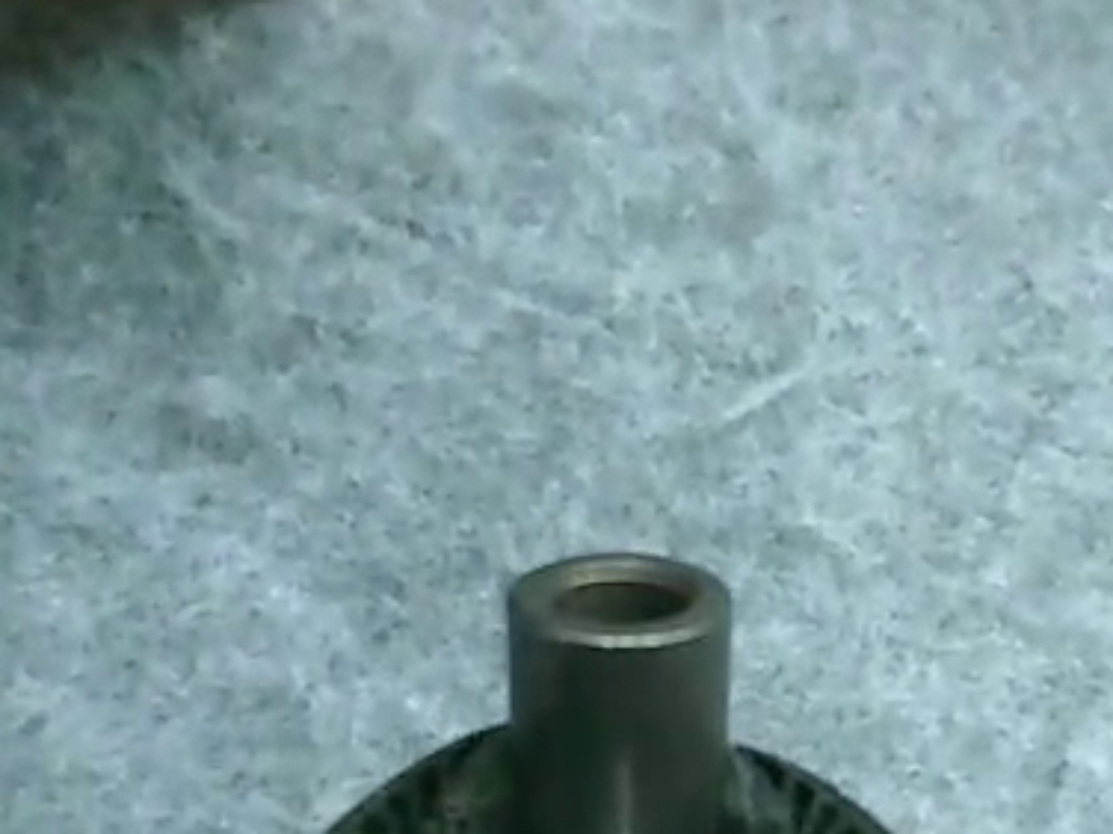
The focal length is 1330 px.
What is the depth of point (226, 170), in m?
0.15
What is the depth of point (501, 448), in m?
0.15
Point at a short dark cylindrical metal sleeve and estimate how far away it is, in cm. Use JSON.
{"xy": [617, 637], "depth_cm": 10.3}
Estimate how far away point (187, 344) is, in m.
0.15
